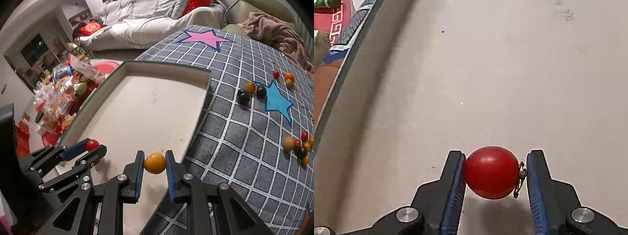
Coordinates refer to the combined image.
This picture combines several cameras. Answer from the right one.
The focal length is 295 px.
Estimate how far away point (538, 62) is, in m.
0.181
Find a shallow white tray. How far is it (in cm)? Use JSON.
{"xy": [541, 53], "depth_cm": 18.4}
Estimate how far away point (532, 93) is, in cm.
16.9
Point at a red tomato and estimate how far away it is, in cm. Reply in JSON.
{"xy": [491, 171], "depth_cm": 10.8}
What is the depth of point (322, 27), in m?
0.489
